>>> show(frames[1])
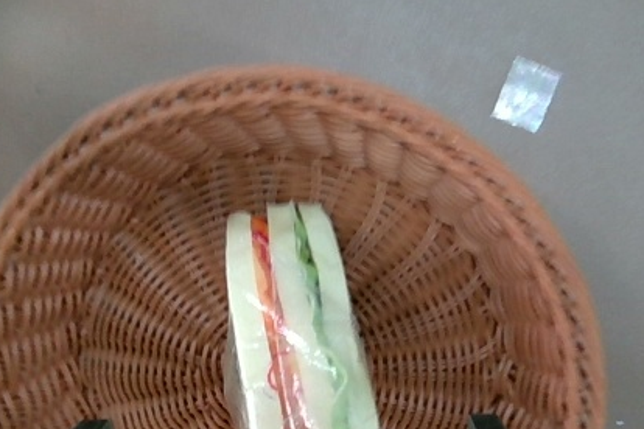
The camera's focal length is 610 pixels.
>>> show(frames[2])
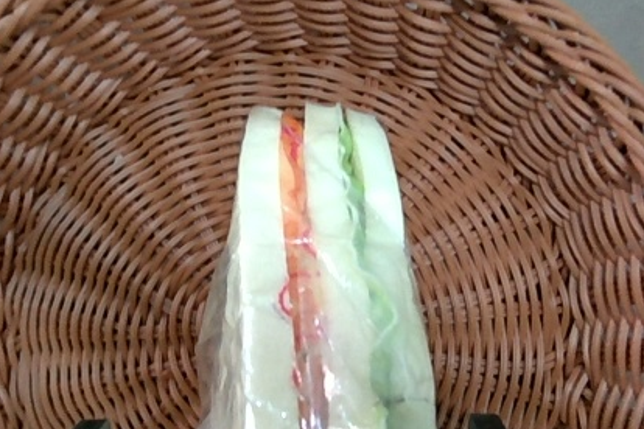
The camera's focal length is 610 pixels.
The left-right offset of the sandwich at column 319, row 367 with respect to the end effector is 1 centimeter right.
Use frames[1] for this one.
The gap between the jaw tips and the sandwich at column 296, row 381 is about 7 centimeters.
